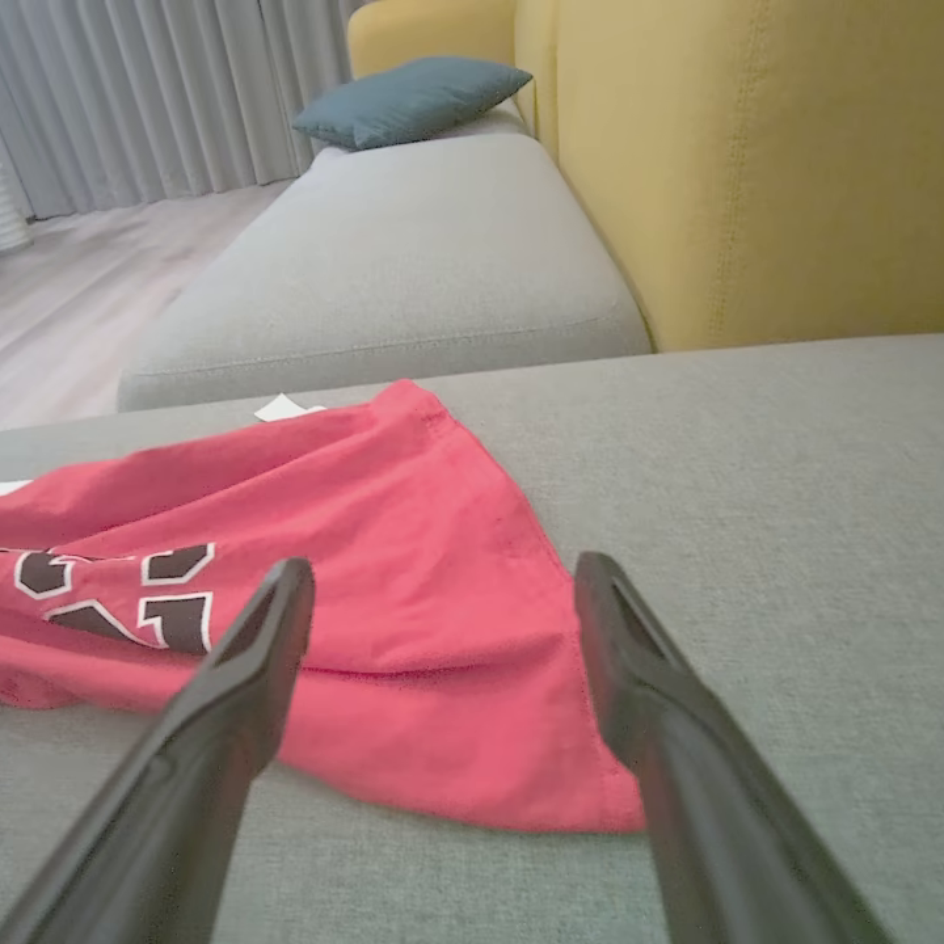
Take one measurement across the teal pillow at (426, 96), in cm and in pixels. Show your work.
Physical size ≈ 51.9 cm
Edge pixels: (312, 136), (513, 67)
Apparent size = √((513 − 312)² + (136 − 67)²) = 213 px
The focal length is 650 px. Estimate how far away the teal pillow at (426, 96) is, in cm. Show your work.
Distance from the camera = focal length × physical size / apparent size = 650 × 51.9 / 213 = 158.4 cm
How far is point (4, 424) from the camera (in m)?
1.431
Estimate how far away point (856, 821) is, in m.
0.183
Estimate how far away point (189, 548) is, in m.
0.282
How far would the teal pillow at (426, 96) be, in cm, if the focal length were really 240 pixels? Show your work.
Distance from the camera = focal length × physical size / apparent size = 240 × 51.9 / 213 = 58.5 cm
